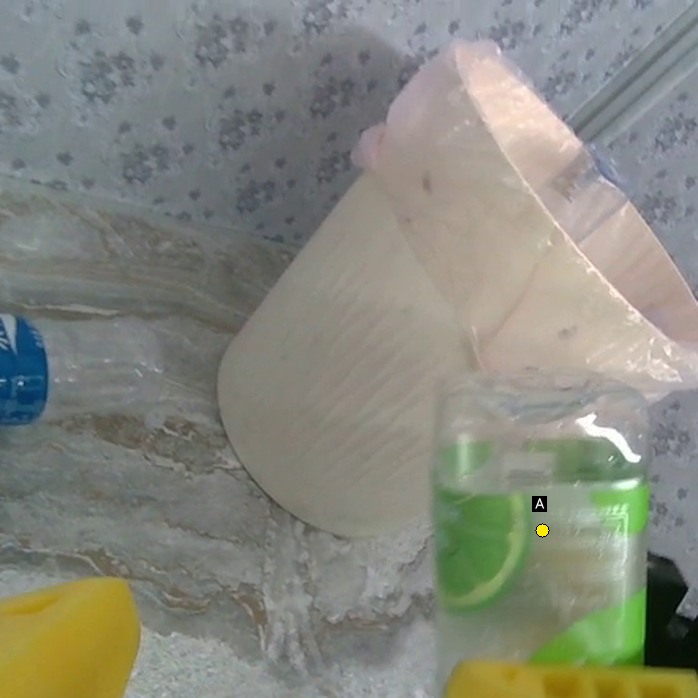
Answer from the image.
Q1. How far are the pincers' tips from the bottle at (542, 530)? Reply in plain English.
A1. Something like 2.8 inches.

